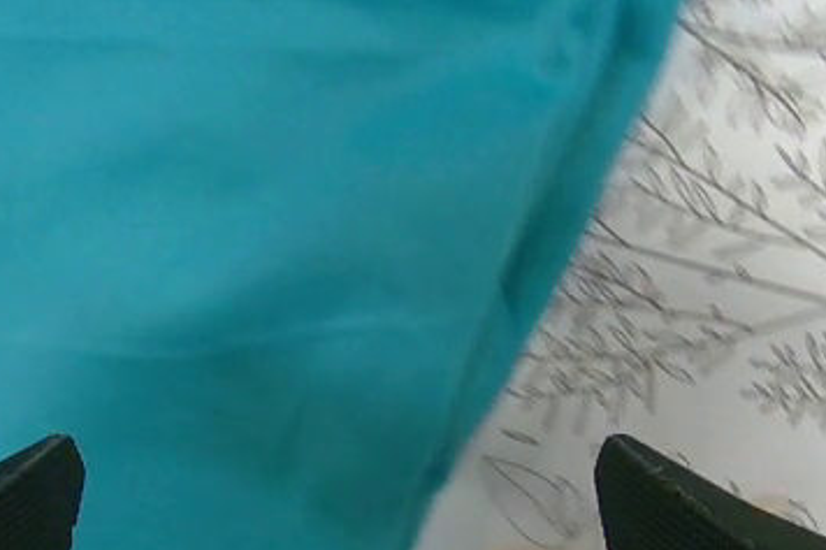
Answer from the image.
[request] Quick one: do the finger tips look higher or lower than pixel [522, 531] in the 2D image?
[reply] The finger tips are higher in the 2D image.
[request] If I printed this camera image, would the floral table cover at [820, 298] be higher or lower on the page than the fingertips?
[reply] The floral table cover at [820, 298] is higher in the camera image.
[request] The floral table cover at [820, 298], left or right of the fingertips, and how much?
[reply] Something like 9.4 cm right.
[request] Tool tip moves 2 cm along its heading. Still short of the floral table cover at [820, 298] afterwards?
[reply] Yes.
